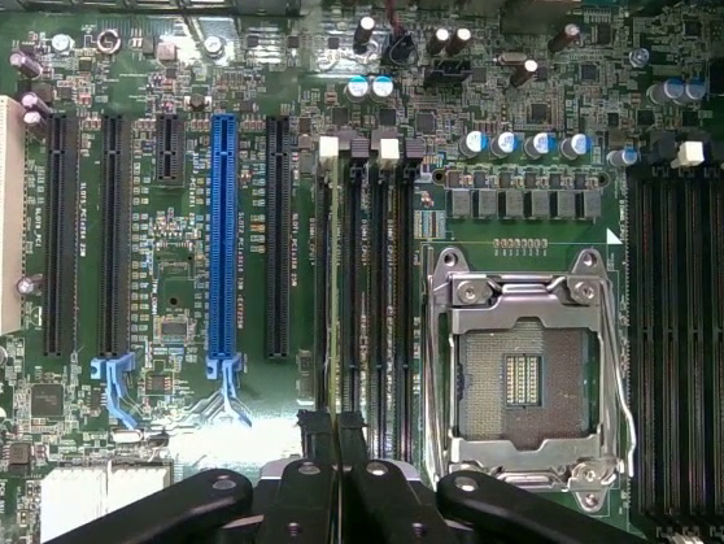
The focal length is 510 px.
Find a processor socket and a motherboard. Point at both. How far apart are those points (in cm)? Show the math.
Processor socket: pixel (526, 408), depth ≈ 19.7 cm
Motherboard: pixel (229, 225), depth ≈ 19.4 cm
Gap in the image plane ≈ 13.4 cm
Depth gap = 19.7 - 19.4 = 0.3 cm
Distance = sqrt(gap in the image plane^2 + depth gap^2) = sqrt(13.4^2 + 0.3^2) = 13.4 cm
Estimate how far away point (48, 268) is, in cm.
19.0
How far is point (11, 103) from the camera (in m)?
0.184
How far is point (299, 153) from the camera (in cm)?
19.9
